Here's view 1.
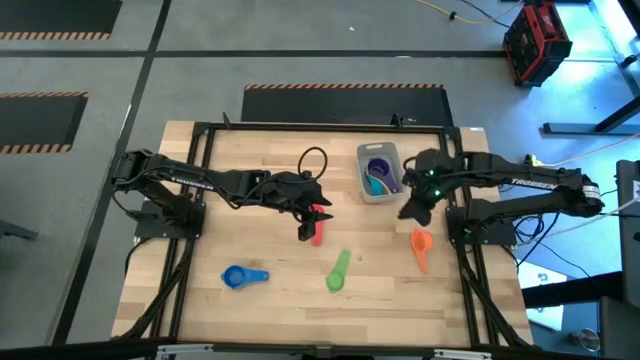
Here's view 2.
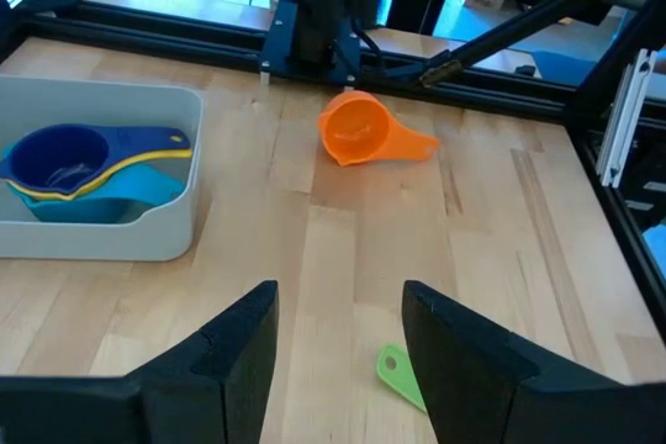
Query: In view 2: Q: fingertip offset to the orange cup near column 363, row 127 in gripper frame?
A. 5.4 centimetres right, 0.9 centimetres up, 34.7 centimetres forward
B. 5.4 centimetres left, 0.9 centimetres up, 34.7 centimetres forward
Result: A
